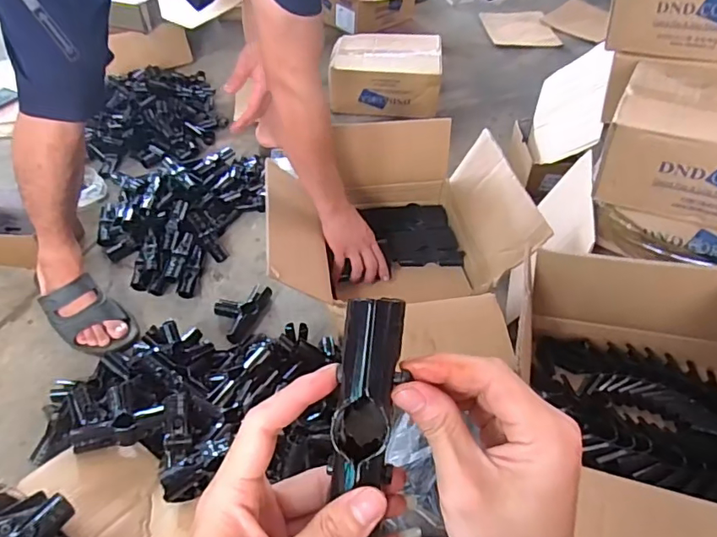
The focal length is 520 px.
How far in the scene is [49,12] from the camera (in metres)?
0.69

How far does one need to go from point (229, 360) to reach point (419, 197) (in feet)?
1.82

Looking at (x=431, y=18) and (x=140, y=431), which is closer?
(x=140, y=431)

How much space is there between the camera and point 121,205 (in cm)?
120.8

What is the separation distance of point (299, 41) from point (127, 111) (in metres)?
0.88

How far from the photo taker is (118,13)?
1629 millimetres

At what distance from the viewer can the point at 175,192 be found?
1209mm

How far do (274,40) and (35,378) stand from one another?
71.6 cm

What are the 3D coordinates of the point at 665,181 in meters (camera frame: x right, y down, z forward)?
(0.478, -0.135, 0.806)

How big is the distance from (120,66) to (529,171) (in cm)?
132.9

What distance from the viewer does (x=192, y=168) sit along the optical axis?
127.9 centimetres

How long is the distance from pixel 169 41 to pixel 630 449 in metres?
1.76

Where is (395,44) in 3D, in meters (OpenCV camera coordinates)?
(0.118, -0.714, 1.649)

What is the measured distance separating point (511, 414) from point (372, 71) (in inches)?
56.21

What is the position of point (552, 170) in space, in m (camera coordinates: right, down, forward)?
(0.475, -0.241, 1.267)

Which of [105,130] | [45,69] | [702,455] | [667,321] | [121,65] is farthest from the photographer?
[121,65]

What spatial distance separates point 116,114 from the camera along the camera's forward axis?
4.632 ft

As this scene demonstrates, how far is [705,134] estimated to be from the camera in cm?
76.0

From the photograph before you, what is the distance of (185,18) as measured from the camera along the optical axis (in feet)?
5.60

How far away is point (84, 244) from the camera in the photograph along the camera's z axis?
1.15 m

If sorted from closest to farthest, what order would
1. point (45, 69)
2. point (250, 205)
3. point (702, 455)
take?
point (702, 455) < point (45, 69) < point (250, 205)

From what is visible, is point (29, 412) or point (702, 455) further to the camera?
point (29, 412)
